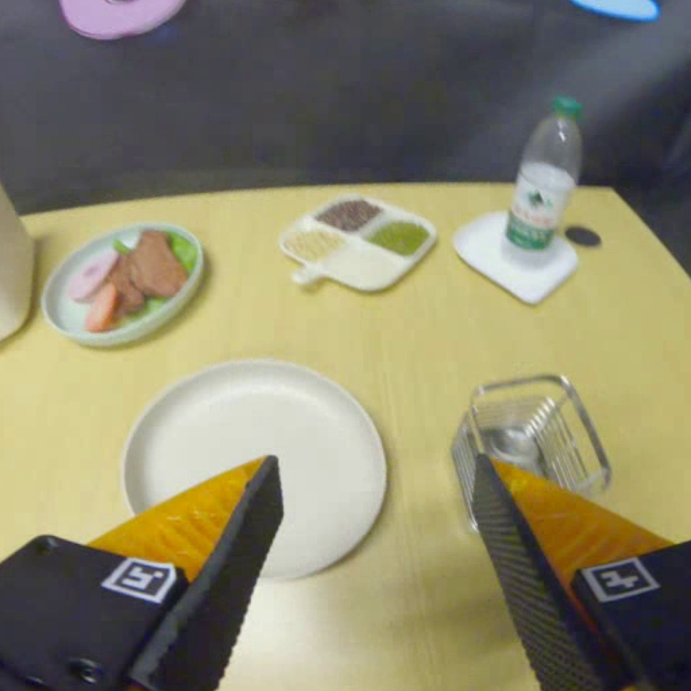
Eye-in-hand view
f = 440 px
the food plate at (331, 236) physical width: 18.0 centimetres.
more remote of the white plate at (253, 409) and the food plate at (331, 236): The food plate.
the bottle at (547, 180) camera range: 42.8 centimetres.
